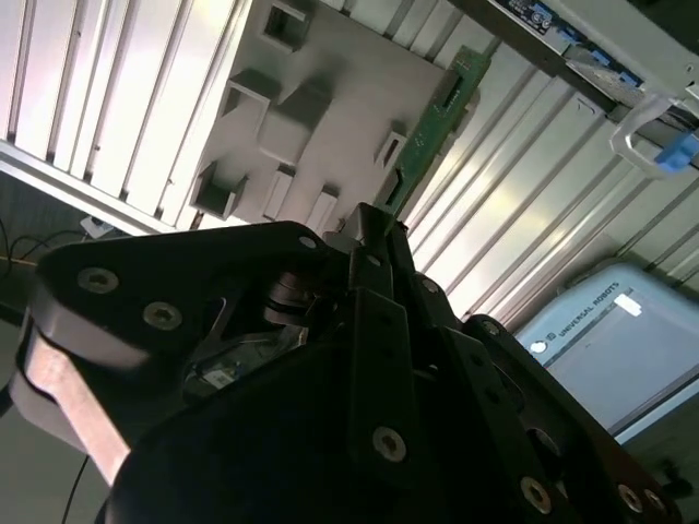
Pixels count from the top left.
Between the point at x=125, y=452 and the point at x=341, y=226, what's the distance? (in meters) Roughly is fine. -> About 0.39 meters apart.
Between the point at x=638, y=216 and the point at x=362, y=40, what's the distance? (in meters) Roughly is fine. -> About 0.32 meters apart.
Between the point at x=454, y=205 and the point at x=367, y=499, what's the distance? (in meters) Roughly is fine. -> About 0.40 meters apart.
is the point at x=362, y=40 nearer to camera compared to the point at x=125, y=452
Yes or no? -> No
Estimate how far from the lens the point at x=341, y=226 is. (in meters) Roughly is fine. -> That's 0.44 meters.
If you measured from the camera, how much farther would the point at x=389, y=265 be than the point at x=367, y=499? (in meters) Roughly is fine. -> The point at x=389, y=265 is 0.06 meters farther back.
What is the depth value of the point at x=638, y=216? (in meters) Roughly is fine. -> Approximately 0.43 meters.
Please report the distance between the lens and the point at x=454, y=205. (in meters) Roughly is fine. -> Roughly 0.44 meters from the viewpoint.
